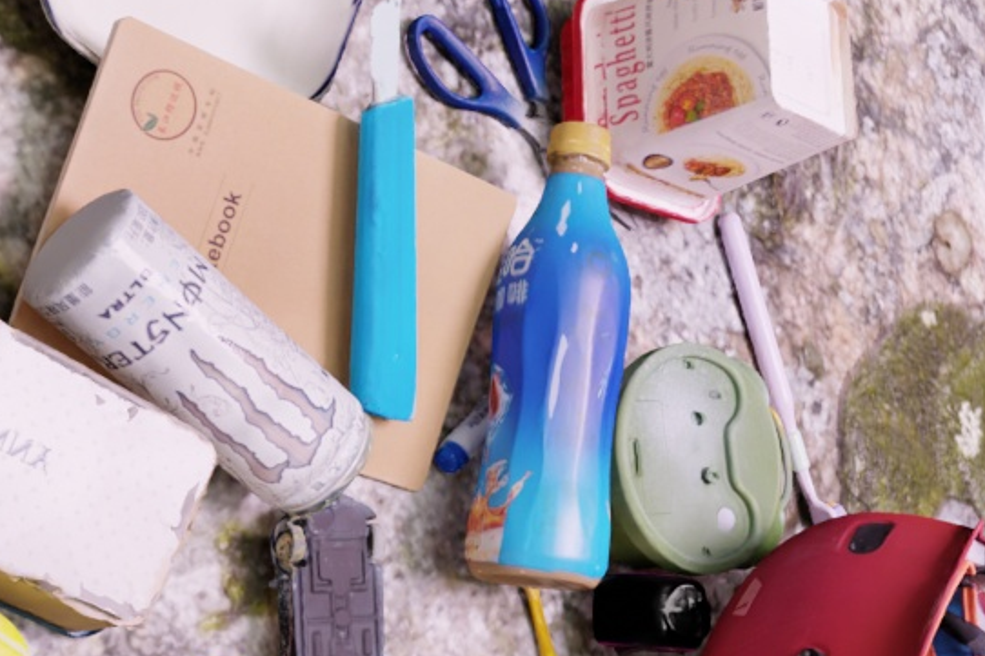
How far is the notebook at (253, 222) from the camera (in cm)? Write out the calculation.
Edge pixels: (63, 161), (470, 343)
Real size parallel to the image plane ≈ 19.2 cm
Apparent size = √((470 - 63)² + (343 - 161)²) = 446 px
Focal length ≈ 1670 px
Depth = focal length · real size / apparent size = 1670 · 19.2 / 446 = 71.9 cm
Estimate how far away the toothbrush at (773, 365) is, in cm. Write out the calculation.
Edge pixels: (720, 212), (826, 518)
Real size parallel to the image plane ≈ 18.3 cm
Apparent size = √((826 - 720)² + (518 - 212)²) = 324 px
Depth = focal length · real size / apparent size = 1670 · 18.3 / 324 = 94.3 cm
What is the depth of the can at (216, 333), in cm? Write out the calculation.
Edge pixels: (59, 226), (351, 483)
Real size parallel to the image plane ≈ 15.5 cm
Apparent size = √((351 - 59)² + (483 - 226)²) = 389 px
Depth = focal length · real size / apparent size = 1670 · 15.5 / 389 = 66.5 cm
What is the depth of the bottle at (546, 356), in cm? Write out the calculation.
Edge pixels: (576, 122), (534, 587)
Real size parallel to the image plane ≈ 21.8 cm
Apparent size = √((576 - 534)² + (587 - 122)²) = 467 px
Depth = focal length · real size / apparent size = 1670 · 21.8 / 467 = 78.0 cm
